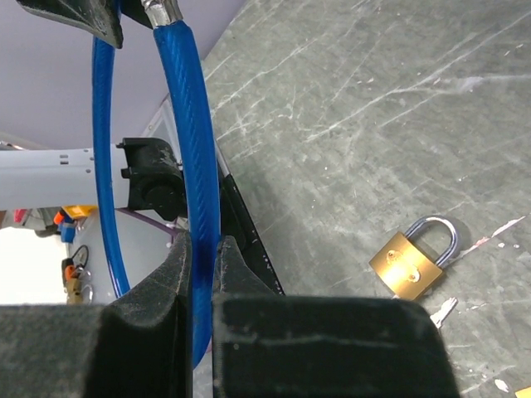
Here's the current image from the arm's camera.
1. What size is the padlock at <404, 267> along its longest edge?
72 millimetres
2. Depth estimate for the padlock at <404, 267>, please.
297 millimetres
